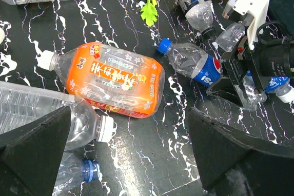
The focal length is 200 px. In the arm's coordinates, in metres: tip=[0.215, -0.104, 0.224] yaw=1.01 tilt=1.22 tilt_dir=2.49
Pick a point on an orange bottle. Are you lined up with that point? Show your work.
Orange bottle: at (112, 80)
Spot straight below the gripper: (102, 132)
Gap right in the image: about 0.008 m
Gap up in the image: about 0.075 m
Image right, in the arm's axes = (cos(yaw), sin(yaw)) = (cos(1.01), sin(1.01)) = (0.532, 0.847)
Image up, in the arm's axes = (-sin(yaw), cos(yaw)) = (-0.847, 0.532)
Move = gap right * image right + gap up * image up = 0.008 * (0.532, 0.847) + 0.075 * (-0.847, 0.532) = (-0.059, 0.047) m
Goal = tip + move = (0.215, -0.104) + (-0.059, 0.047) = (0.156, -0.057) m
Distance to move = sqrt((-0.059)^2 + 0.047^2) = 0.075 m
Lined up (within 0.02 m)? 0.075 >= 0.02, so no
